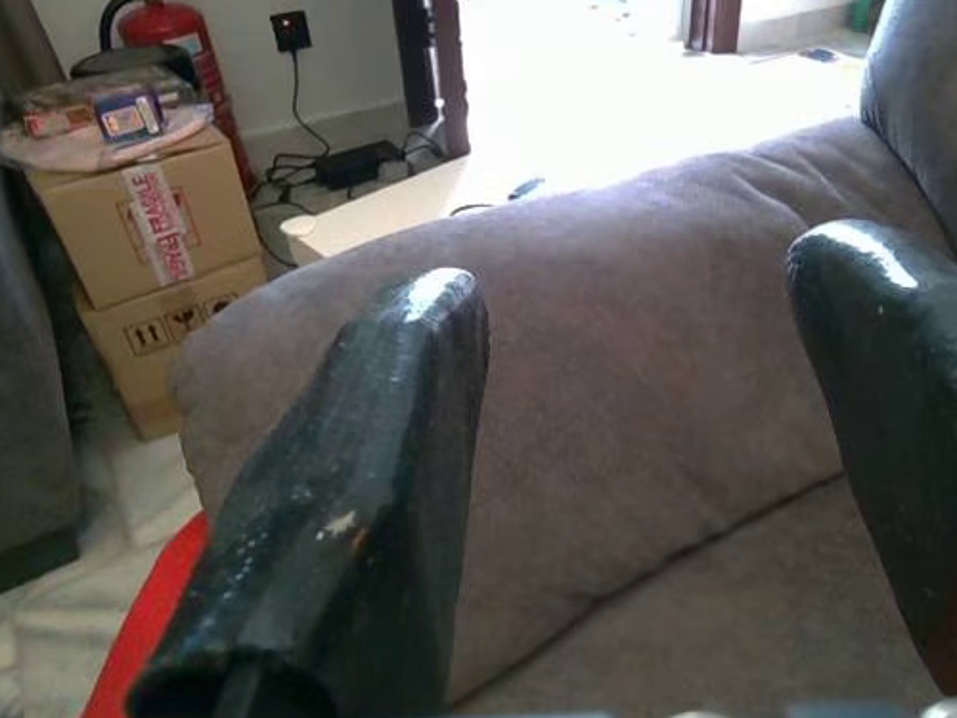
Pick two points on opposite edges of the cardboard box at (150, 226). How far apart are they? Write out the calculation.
Actual size ≈ 16.7 cm
Edge pixels: (130, 165), (169, 284)
Size in the image = √((169 − 130)² + (284 − 165)²) = 125 px
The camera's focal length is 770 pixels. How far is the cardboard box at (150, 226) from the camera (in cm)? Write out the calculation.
Distance = focal length × actual size ÷ size in the image = 770 × 16.7 ÷ 125 = 102.9 cm
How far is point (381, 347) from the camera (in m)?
0.072
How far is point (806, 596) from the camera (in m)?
0.441
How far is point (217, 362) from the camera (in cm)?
42.9
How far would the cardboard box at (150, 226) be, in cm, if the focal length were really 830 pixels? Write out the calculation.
Distance = focal length × actual size ÷ size in the image = 830 × 16.7 ÷ 125 = 110.9 cm
